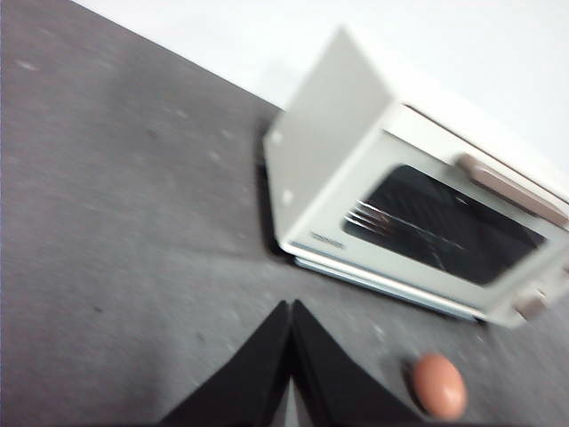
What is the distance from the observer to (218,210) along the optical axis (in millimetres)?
424

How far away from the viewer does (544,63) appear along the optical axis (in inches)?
29.80

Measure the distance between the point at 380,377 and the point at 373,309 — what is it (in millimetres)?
86

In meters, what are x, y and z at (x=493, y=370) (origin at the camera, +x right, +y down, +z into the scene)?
(0.246, 0.190, 0.493)

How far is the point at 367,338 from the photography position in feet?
1.332

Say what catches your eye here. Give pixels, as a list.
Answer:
- oven [418, 214]

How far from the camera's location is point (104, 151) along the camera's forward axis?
0.395m

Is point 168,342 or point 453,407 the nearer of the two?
point 168,342

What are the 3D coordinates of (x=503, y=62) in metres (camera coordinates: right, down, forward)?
(0.390, -0.278, 0.745)

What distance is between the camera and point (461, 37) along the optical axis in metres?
0.705

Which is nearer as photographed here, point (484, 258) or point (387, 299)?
point (484, 258)

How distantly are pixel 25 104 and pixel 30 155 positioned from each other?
76 mm

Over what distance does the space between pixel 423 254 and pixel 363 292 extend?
81 mm

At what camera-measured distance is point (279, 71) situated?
2.345 feet

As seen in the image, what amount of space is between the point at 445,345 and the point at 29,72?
1.794 feet

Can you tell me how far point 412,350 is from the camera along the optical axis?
434mm

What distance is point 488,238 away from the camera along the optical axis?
1.387ft

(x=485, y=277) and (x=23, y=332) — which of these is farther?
(x=485, y=277)
